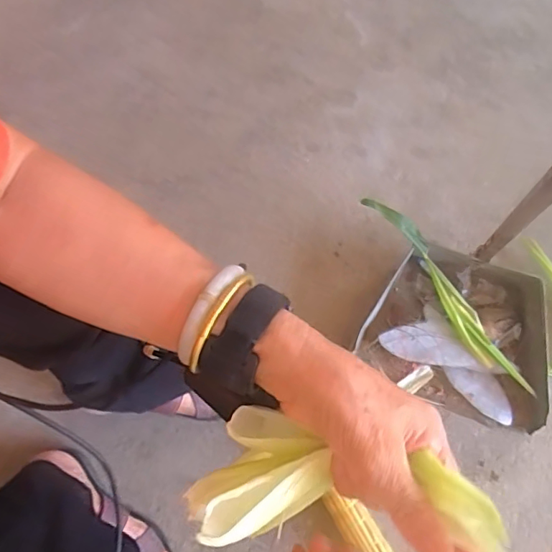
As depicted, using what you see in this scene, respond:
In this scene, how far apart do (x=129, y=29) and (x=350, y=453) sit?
1092 millimetres

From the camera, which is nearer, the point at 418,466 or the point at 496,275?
the point at 418,466

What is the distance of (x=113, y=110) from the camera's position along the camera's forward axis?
103.0 cm

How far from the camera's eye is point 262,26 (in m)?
1.07

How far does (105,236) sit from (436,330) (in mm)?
576

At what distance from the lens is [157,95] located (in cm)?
100.1

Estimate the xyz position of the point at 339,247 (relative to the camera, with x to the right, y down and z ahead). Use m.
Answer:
(0.127, -0.059, 0.873)

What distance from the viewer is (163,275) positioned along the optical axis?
0.29 metres

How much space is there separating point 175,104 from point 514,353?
31.69 inches

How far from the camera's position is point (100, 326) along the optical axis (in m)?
0.31

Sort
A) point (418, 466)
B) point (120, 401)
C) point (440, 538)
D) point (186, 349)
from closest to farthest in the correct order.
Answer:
point (440, 538), point (418, 466), point (186, 349), point (120, 401)

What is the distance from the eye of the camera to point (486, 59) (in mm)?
979

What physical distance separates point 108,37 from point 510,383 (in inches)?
42.50

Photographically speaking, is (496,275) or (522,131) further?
(522,131)

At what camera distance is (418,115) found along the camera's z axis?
94.9 centimetres

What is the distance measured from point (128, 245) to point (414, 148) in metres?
0.77

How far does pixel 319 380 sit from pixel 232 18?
41.11 inches

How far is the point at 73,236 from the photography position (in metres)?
0.29

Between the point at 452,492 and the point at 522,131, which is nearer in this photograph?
the point at 452,492

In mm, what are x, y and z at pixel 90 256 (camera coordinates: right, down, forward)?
(-101, -13, 289)

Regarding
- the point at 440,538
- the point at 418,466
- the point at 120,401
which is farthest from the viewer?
the point at 120,401

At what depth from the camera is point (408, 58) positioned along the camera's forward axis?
98.9 centimetres

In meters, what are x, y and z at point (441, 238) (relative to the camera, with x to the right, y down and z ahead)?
(0.320, -0.074, 0.851)
